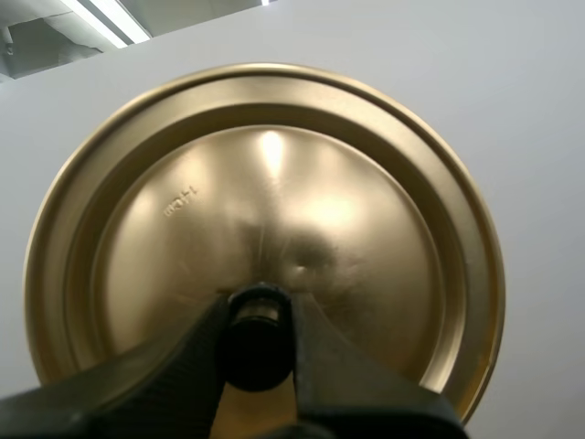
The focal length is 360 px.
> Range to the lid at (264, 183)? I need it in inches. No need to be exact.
6
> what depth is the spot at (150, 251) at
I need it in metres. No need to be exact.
0.15
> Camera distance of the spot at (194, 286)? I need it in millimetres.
149
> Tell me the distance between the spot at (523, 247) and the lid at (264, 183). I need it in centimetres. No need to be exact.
34
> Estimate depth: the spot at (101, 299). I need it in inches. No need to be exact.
6
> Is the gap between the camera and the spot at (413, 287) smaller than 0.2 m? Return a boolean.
True
